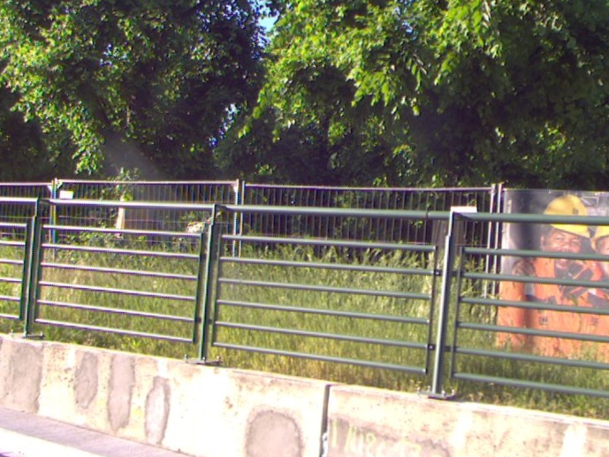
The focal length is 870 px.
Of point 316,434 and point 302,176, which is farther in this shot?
point 302,176

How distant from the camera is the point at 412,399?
18.8 feet

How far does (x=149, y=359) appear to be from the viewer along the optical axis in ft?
22.9

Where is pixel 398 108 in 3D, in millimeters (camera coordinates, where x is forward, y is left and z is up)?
(13282, -1426, 1727)

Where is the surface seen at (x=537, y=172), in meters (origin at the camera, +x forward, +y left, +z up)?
(19.69, -5.30, 1.21)

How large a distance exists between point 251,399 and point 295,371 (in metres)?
0.81

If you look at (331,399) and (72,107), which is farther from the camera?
(72,107)

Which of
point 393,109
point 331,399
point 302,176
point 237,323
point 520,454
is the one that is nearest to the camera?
point 520,454

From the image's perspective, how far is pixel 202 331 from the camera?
280 inches

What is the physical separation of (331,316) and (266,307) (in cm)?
121

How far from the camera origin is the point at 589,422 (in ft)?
17.2

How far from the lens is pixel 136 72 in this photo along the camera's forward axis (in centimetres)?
1790

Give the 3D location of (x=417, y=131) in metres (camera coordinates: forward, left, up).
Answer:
(13.97, -1.82, 1.47)

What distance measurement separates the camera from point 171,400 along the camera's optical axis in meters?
6.75

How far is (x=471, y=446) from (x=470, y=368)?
1.36 meters

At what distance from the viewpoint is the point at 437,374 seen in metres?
5.74

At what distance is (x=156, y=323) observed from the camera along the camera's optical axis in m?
7.97

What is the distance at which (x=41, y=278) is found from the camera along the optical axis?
7.90 meters

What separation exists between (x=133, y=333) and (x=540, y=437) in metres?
4.37

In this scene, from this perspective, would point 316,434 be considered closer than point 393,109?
Yes

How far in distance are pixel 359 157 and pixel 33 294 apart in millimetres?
15341

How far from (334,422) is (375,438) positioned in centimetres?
33

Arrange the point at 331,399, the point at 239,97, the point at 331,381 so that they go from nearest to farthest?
1. the point at 331,399
2. the point at 331,381
3. the point at 239,97
